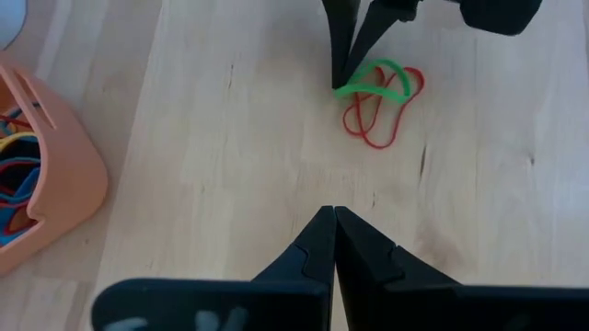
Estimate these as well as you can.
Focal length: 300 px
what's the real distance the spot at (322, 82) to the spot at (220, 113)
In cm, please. Roughly 8.9 cm in a straight line.
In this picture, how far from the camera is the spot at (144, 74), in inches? Roughly 10.0 in from the viewpoint.
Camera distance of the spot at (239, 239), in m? 0.225 m.
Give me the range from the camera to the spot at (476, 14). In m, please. About 0.170 m.
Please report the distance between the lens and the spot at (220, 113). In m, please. Somewhere near 0.246 m.
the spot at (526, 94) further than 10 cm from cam Yes.
